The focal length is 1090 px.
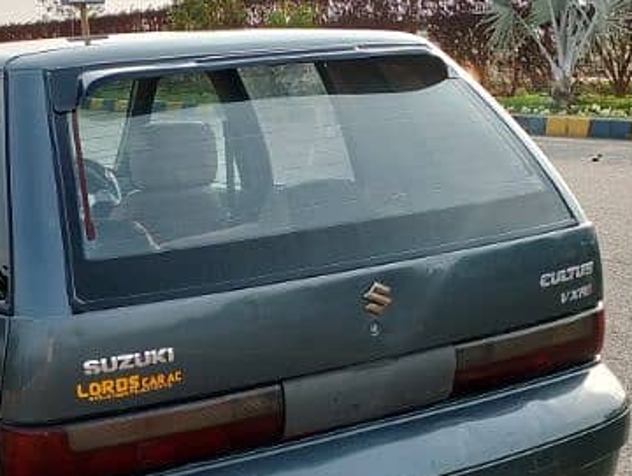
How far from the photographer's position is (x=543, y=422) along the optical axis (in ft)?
8.51

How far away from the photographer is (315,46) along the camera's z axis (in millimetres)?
2755

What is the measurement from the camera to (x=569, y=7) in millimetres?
17402

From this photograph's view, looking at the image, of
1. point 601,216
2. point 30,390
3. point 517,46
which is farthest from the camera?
point 517,46

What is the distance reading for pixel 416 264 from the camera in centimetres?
247

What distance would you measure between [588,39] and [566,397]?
15592 mm

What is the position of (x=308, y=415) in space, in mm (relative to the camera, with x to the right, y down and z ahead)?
(-17, 376, 2312)

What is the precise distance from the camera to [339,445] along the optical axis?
2341 mm

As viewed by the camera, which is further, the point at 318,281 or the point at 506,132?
the point at 506,132

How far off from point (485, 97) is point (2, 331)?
1.51 meters

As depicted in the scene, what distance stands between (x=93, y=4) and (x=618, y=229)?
2041cm

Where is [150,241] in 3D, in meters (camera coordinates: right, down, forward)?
(-0.34, 0.01, 2.25)

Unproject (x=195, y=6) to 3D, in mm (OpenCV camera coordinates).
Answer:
(-2818, -5366, 25714)

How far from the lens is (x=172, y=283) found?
7.20ft

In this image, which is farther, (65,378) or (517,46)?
(517,46)

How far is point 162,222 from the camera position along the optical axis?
231 cm

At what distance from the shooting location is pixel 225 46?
2.67 meters

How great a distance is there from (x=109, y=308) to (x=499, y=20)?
1722 cm

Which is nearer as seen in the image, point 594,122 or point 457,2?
point 594,122

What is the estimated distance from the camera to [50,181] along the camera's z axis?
7.26ft

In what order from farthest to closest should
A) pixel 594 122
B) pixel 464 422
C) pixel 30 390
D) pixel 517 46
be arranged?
pixel 517 46, pixel 594 122, pixel 464 422, pixel 30 390

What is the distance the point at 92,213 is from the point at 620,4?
16435 mm

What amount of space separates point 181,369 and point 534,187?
113cm
